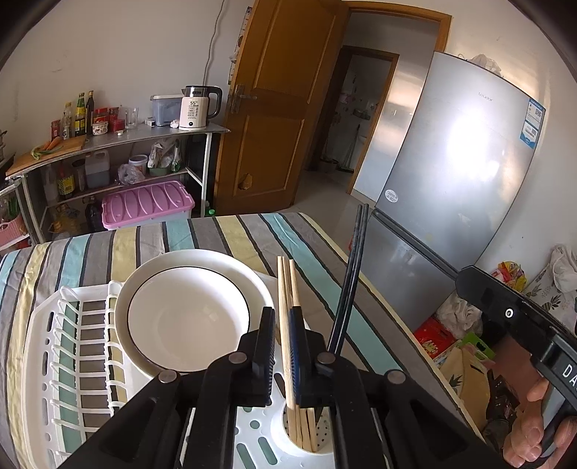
Of the point at column 437, row 357 and the point at column 321, row 75, the more distant from the viewpoint is the point at column 321, row 75.
Given the point at column 218, row 347 and the point at column 220, row 271, the farther one from the lens is the point at column 220, row 271.
The point at column 373, row 176 lies at roughly 265.1 centimeters from the camera.
Between the point at column 373, row 176 and the point at column 220, row 271, the distance is 278.2 centimeters.
